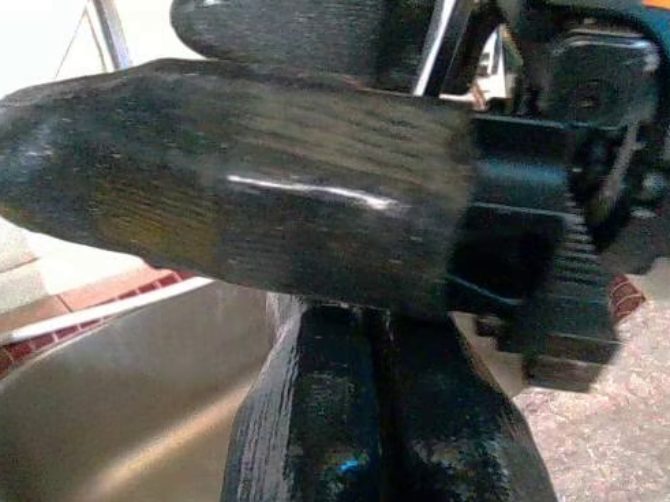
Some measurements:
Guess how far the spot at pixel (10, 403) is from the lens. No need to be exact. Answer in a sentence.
The z-distance from the camera to the spot at pixel (10, 403) is 38cm.

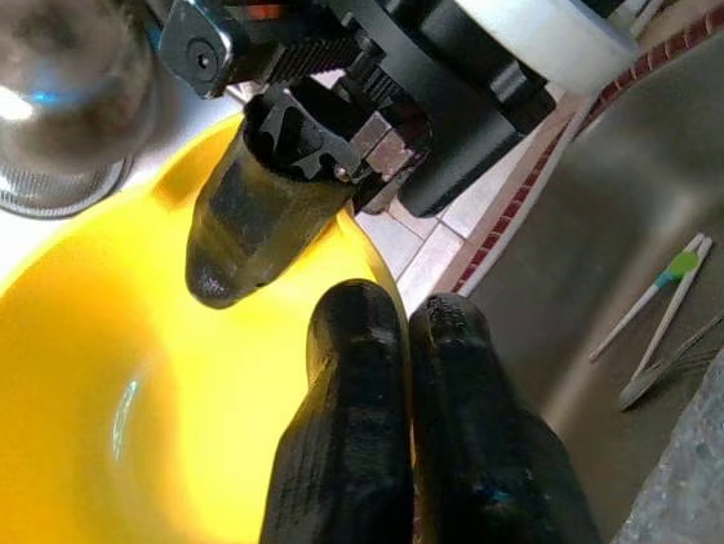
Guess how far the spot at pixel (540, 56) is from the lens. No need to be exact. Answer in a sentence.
The z-distance from the camera to the spot at pixel (540, 56) is 8cm.

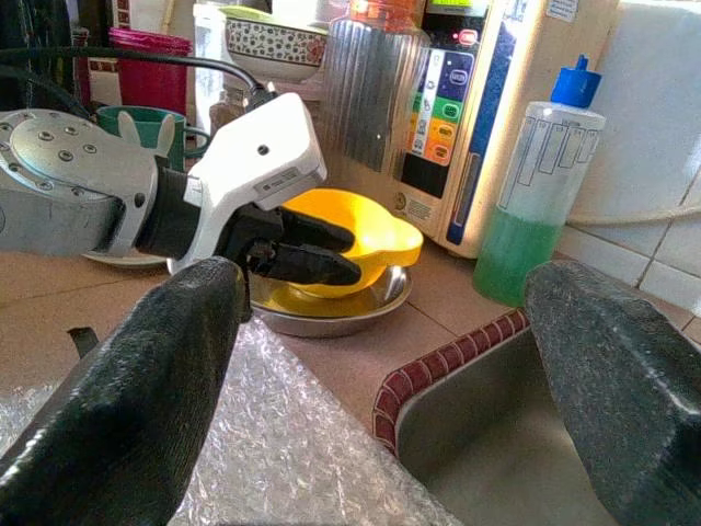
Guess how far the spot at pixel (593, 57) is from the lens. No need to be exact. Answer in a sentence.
The z-distance from the camera to the spot at pixel (593, 57) is 42cm.

